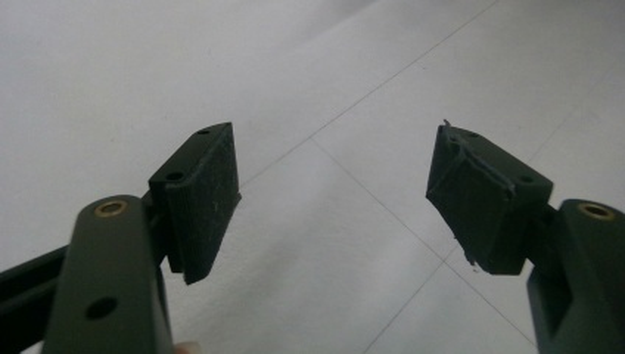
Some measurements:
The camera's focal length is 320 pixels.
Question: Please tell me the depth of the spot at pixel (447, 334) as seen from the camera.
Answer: ~0.133 meters.

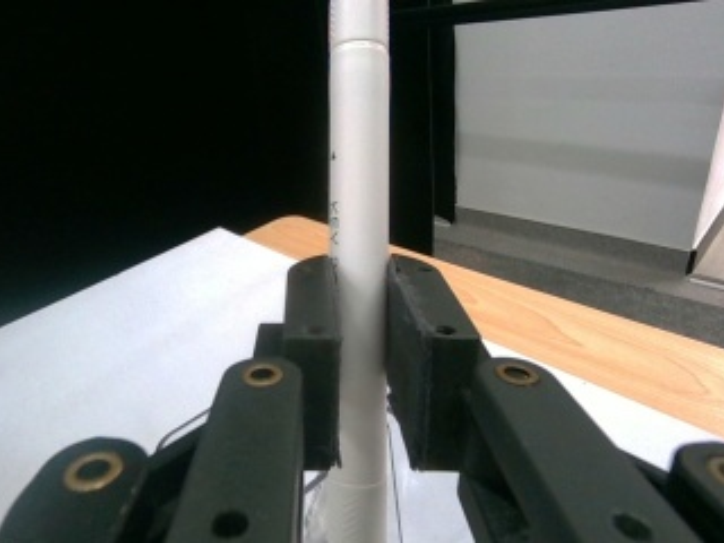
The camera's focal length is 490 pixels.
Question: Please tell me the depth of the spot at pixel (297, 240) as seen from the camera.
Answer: ~0.525 meters.

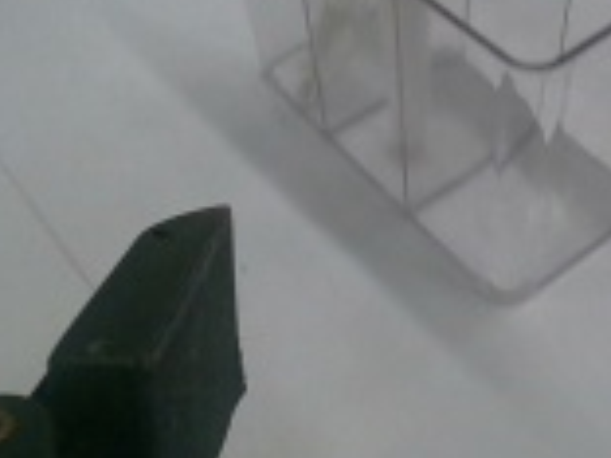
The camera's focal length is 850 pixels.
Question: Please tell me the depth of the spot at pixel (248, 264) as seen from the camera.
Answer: ~0.245 meters.

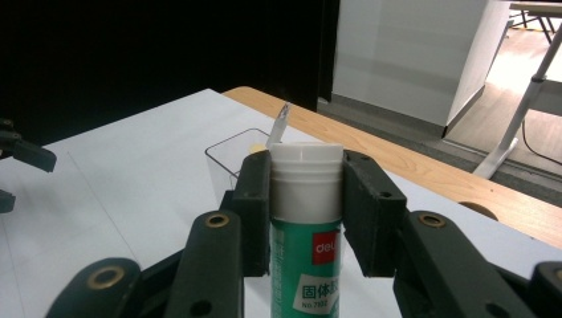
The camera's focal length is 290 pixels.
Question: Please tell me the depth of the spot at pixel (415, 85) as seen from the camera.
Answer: ~1.581 meters.

